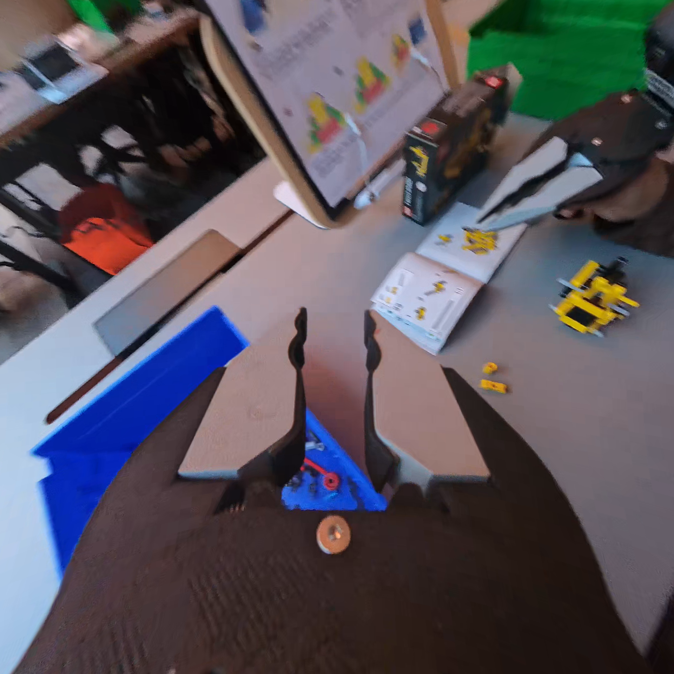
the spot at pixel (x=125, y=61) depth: 106 centimetres
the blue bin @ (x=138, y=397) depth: 30 centimetres
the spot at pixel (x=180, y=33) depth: 113 centimetres
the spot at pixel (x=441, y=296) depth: 34 centimetres
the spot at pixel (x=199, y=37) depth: 139 centimetres
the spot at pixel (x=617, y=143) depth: 26 centimetres
